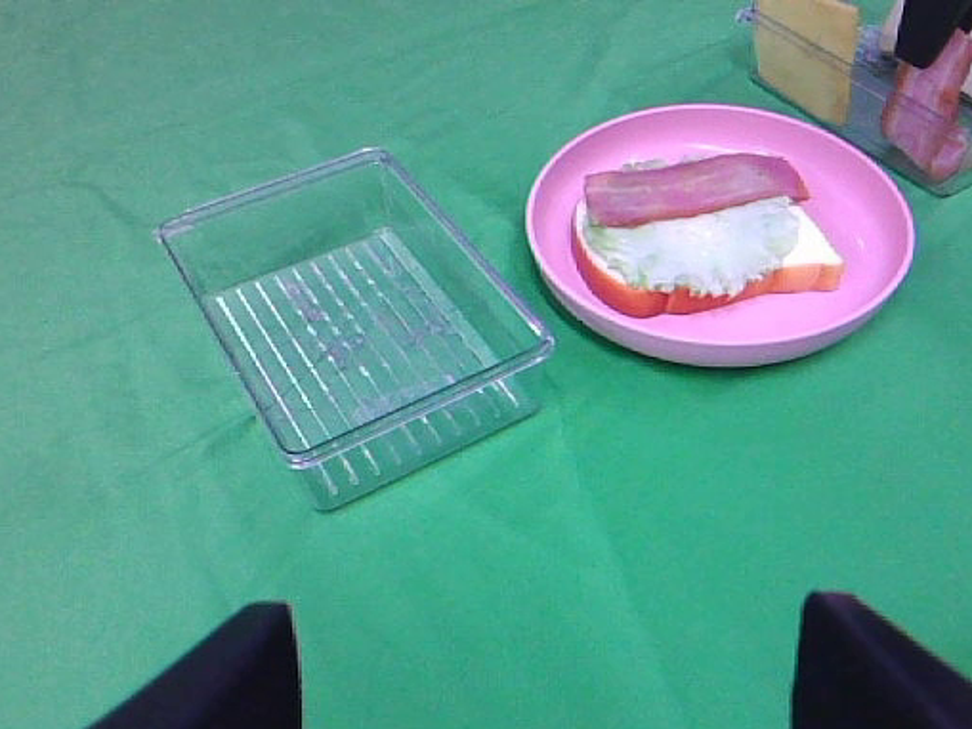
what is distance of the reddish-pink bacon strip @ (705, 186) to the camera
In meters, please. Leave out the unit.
0.536
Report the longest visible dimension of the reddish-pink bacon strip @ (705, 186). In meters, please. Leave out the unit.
0.122
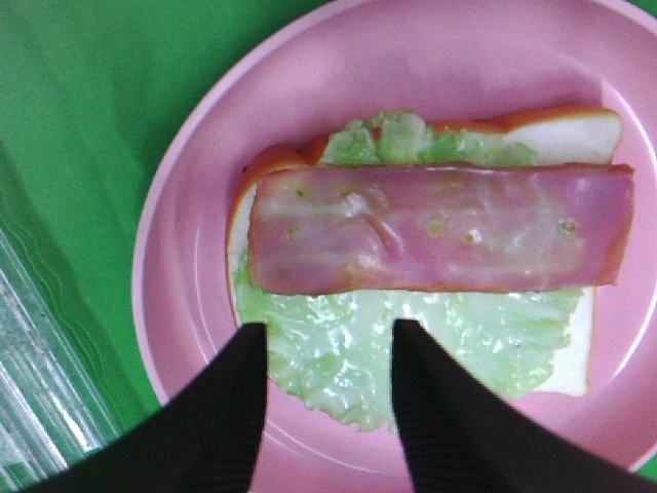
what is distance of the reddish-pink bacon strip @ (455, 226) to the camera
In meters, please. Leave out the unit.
0.159
